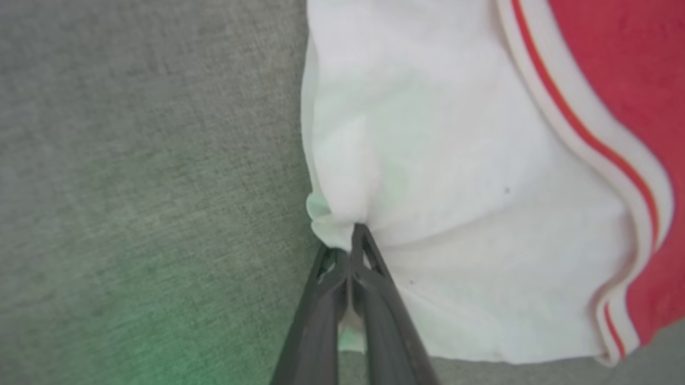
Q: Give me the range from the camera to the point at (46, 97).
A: 68 millimetres
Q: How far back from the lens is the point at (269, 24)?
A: 75 millimetres
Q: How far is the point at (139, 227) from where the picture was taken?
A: 74 millimetres
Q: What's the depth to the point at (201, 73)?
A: 74 millimetres
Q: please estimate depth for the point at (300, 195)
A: 80 millimetres
